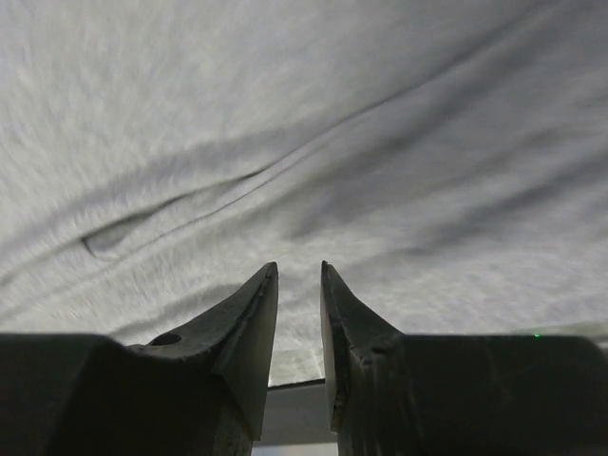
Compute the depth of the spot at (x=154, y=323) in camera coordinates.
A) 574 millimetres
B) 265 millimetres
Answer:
B
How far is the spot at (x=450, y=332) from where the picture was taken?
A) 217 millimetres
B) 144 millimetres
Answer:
A
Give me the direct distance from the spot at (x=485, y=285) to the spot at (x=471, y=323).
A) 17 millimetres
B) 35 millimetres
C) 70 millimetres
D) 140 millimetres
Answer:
B
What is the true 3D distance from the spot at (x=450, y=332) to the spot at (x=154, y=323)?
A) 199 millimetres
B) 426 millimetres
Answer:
A
